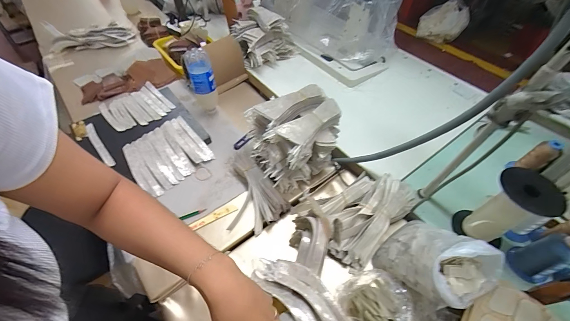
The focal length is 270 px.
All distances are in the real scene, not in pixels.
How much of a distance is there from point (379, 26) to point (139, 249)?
93.3 cm

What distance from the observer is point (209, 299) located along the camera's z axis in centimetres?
28.2

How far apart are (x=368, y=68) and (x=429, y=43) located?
1810 millimetres

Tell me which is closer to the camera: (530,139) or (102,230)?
(102,230)

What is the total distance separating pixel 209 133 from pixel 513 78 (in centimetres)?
66.7

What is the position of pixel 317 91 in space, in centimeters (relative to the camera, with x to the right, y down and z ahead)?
(7.6, -16.1, 62.4)

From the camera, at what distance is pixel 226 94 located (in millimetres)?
913

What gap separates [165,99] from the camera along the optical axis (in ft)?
2.736

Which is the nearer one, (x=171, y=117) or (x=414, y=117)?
(x=171, y=117)

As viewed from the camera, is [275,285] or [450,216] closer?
[275,285]

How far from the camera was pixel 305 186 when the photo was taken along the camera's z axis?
0.663m

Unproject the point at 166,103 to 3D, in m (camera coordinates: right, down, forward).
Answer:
(-0.370, -0.178, 0.823)

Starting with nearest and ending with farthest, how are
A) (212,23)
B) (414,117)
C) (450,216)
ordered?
1. (450,216)
2. (414,117)
3. (212,23)

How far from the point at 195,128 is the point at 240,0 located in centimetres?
66.0

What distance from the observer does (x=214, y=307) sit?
28.2cm

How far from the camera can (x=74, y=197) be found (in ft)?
1.017

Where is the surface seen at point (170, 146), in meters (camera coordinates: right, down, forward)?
(-0.310, -0.037, 0.717)

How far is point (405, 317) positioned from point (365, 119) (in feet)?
2.126

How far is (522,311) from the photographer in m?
0.438

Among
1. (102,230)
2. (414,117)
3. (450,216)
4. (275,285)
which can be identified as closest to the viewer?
(102,230)

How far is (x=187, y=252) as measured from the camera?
11.88 inches

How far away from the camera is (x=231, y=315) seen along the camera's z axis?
28.7 cm

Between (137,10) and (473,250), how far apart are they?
5.118 ft
